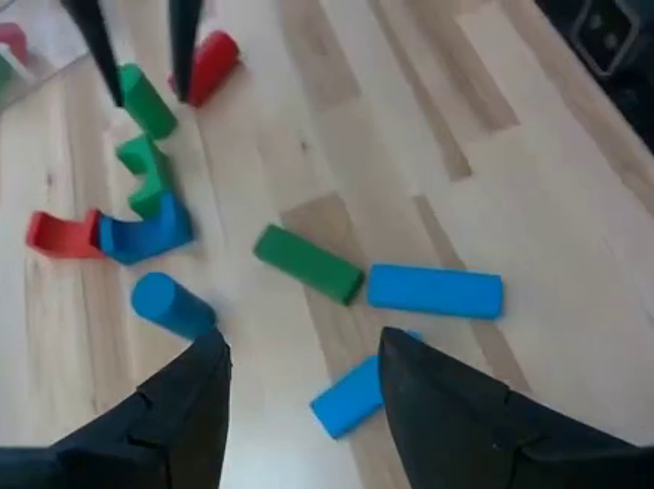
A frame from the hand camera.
Someone wants to drag the blue bars to the green bar. Do they drag it right or left in the picture? left
Is the blue bars too broad to fit between fingers with a 4cm opening? Reply YES or NO. NO
I need to know whether the green bar is too wide for fingers that open to 1cm. Is it? Reply YES or NO. YES
